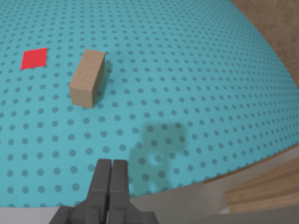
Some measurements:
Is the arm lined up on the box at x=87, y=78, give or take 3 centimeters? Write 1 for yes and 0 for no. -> 0
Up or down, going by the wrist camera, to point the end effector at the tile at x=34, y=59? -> up
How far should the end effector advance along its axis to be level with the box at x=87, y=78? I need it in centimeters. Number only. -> 15.6
